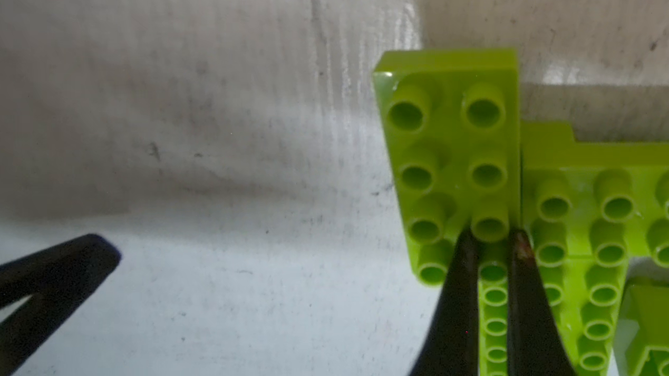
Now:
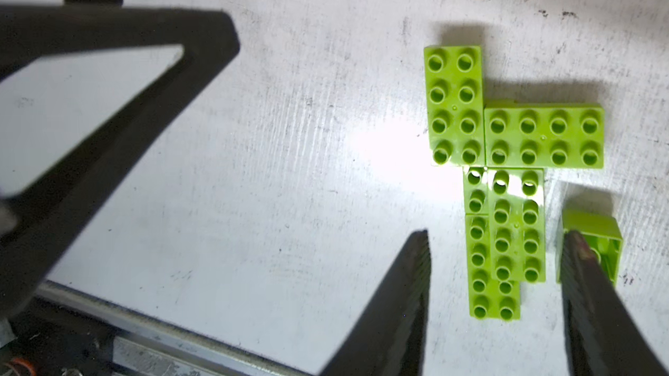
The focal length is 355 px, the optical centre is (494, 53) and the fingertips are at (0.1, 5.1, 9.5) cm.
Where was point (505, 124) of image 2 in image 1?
[569, 202]
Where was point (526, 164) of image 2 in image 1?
[603, 261]
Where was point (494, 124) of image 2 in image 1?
[548, 203]
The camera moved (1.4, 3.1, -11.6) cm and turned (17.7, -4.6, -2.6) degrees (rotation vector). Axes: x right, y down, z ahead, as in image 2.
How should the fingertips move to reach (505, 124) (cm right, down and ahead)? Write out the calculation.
In image 1: (569, 202)
Lens distortion: small
Corrected for the turn = (569, 202) rotated by (-17.7, 4.6, 2.6) degrees = (608, 367)
Shift in y = 367 - 124 = 243 px
Pixels from centre = 367 - 53 = 314 px
Depth = (focal length * move down - pixels from centre * move ahead) / shift = (355 * 3.1 - 314 * (-11.6)) / 243 = (1100.5 - (-3642.4)) / 243 = 4742.9 / 243 = 19.5 cm
Right of the camera: about 0.6 cm
Down from the camera: about 3.6 cm
From the fingertips = (right, down, depth) - fingertips = (0.6, 3.6, 19.5) - (0.1, 5.1, 9.5) = (0.5, -1.5, 10.0) cm
If I closed now, would that point be between the fingertips? no
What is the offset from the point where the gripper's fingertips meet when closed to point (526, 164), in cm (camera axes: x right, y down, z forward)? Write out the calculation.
In image 1: (603, 261)
Lens distortion: small
Corrected for the turn = (603, 261) rotated by (-17.7, 4.6, 2.6) degrees = (658, 468)
Shift in y = 468 - 164 = 304 px
Pixels from centre = 468 - 53 = 415 px
Depth = (focal length * move down - pixels from centre * move ahead) / shift = (355 * 3.1 - 415 * (-11.6)) / 304 = (1100.5 - (-4814)) / 304 = 5914.5 / 304 = 19.5 cm
Right of the camera: about 1.8 cm
Down from the camera: about 5.7 cm
From the fingertips = (right, down, depth) - fingertips = (1.8, 5.7, 19.5) - (0.1, 5.1, 9.5) = (1.7, 0.6, 10.0) cm
If I closed now, would that point be between the fingertips? no
